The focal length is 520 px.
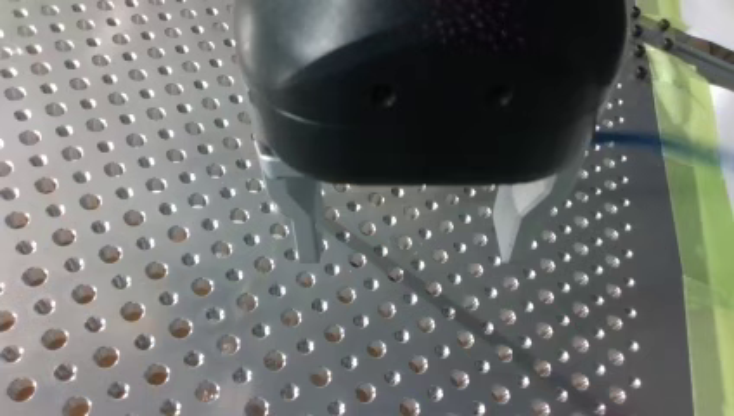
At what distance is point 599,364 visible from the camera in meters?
0.262

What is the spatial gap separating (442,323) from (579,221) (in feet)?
0.390

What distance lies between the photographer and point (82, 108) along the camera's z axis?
10.17 inches

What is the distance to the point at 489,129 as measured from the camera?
8.6 centimetres

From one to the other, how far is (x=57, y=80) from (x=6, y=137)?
42 mm

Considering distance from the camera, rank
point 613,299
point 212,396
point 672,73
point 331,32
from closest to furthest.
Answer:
1. point 331,32
2. point 212,396
3. point 613,299
4. point 672,73

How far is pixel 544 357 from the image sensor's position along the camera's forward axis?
25.6 centimetres

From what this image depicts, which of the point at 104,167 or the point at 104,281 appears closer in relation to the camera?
the point at 104,281

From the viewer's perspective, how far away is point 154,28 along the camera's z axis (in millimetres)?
300

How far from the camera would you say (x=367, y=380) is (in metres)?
0.225

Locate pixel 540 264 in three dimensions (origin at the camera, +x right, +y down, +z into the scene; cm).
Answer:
(9.2, 2.2, 29.0)

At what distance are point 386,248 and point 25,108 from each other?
185mm

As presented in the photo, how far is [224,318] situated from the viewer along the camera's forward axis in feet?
0.730

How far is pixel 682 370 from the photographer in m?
0.275

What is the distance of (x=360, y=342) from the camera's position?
0.766 ft

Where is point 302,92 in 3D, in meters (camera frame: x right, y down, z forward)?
(-0.011, -0.020, 0.082)

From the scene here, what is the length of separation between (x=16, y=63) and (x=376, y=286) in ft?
0.689

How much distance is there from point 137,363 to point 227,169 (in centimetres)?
10.2

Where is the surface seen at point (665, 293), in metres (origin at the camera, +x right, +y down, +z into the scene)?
(0.167, 0.039, 0.301)

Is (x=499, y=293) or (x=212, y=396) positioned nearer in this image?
(x=212, y=396)

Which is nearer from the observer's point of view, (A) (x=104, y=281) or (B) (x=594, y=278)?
(A) (x=104, y=281)

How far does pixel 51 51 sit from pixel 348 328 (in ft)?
0.685

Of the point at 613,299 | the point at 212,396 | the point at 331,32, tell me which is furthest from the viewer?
the point at 613,299
